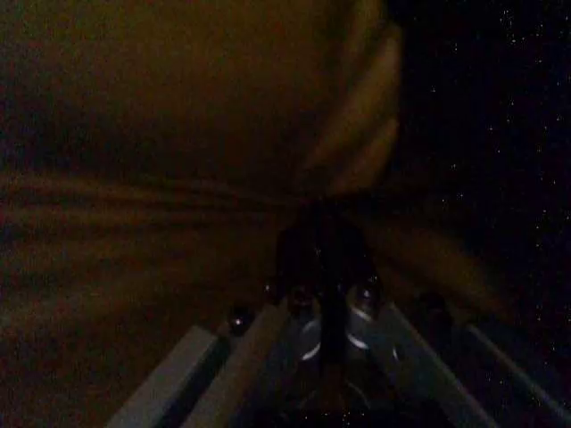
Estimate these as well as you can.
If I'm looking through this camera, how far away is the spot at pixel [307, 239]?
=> 0.116 meters
